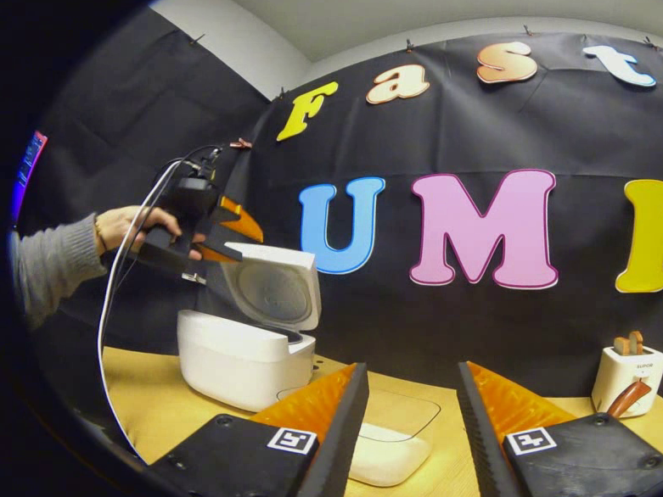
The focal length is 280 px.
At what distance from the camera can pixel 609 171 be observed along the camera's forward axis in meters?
0.337

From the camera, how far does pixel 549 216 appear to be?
17.26 inches

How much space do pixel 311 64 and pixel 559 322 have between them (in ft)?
8.776

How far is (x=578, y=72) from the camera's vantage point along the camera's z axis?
14.59 inches

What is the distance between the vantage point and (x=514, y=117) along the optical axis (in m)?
0.507

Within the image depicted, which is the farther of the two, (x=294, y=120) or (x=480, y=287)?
(x=294, y=120)

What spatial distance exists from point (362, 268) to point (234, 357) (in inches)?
17.28

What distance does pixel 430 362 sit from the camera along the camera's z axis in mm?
629

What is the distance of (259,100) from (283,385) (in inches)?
58.29

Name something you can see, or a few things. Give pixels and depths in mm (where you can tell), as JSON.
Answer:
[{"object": "white rice cooker", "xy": [244, 363], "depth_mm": 412}, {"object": "wooden table", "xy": [151, 410]}, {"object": "white cable", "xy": [105, 307]}, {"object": "white toaster", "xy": [631, 380]}, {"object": "grey sleeve", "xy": [53, 261]}]

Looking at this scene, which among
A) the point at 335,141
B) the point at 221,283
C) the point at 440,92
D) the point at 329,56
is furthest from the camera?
the point at 329,56

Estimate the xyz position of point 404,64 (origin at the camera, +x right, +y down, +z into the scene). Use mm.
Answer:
(210, -789, 784)

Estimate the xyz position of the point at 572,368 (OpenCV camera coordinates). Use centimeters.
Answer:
(53.2, 33.6, 38.8)

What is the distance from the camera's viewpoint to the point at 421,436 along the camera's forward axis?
36.7 cm

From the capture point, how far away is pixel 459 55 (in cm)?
65.3

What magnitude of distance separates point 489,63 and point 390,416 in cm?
116.4

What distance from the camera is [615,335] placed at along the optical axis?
32.4cm

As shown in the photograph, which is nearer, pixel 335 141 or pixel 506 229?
pixel 506 229
